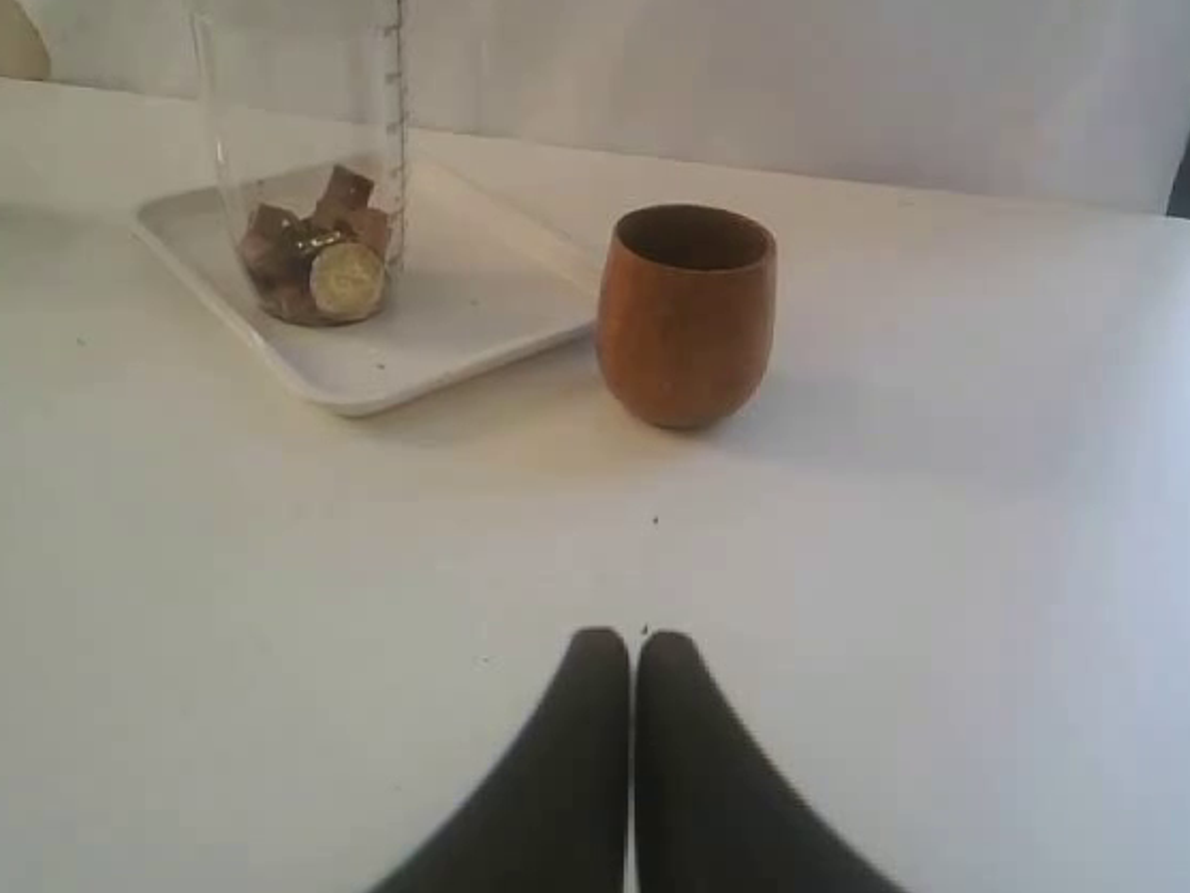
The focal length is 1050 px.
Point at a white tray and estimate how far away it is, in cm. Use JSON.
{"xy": [492, 289], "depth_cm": 53.8}
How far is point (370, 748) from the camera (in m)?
0.302
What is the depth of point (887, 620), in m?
0.359
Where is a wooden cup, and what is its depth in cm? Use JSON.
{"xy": [689, 293], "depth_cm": 39.5}
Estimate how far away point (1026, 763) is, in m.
0.313
